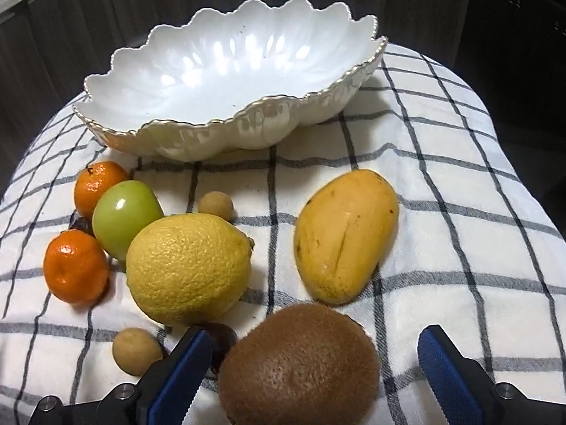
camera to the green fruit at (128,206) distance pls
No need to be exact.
About 15 cm from the camera.
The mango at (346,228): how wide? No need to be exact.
Close to 5 cm.
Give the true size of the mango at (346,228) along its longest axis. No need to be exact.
It's about 7 cm long.
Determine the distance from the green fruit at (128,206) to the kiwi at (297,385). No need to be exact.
I get 13 cm.
